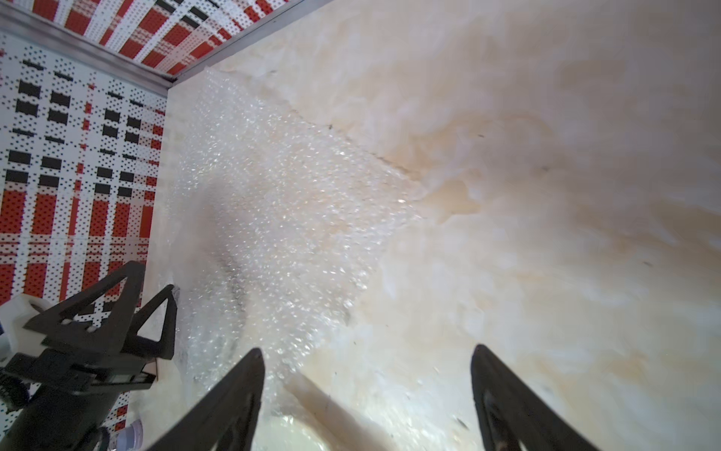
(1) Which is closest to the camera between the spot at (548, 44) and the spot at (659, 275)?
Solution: the spot at (659, 275)
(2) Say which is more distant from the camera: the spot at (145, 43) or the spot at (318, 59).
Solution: the spot at (145, 43)
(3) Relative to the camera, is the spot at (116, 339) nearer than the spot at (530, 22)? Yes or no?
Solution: no
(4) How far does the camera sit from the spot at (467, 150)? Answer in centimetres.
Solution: around 18.3cm
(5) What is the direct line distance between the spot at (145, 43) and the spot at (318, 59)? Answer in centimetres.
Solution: around 42.0cm
